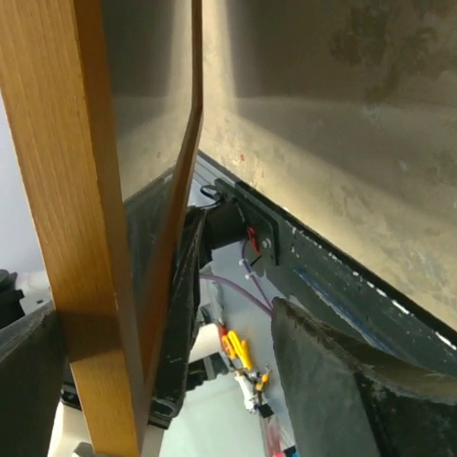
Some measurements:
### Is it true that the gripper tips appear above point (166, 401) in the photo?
Yes.

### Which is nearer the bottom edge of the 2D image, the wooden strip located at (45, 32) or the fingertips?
The fingertips are nearer the bottom of the 2D image than the wooden strip located at (45, 32).

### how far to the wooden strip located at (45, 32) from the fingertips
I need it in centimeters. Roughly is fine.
I'd put it at 10 cm.

